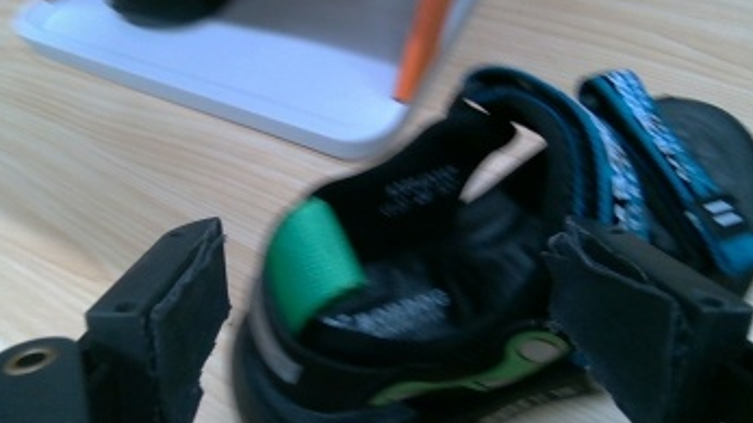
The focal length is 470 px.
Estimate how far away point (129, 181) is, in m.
0.218
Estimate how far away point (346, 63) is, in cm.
23.2
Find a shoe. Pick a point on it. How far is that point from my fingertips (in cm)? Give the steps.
Where the fingertips would meet: at (385, 237), depth ~ 11.2 cm
Shoe: at (402, 345), depth ~ 9.5 cm
Ahead = object depth - fingertip depth = 9.5 - 11.2 = -1.7 cm
Right of the fingertips ~ 0.2 cm
Down from the fingertips ~ 2.1 cm
Distance = sqrt(ahead**2 + right**2 + down**2) = sqrt((-1.7)**2 + 0.2**2 + 2.1**2) = 2.7 cm
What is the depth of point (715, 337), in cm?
6.2
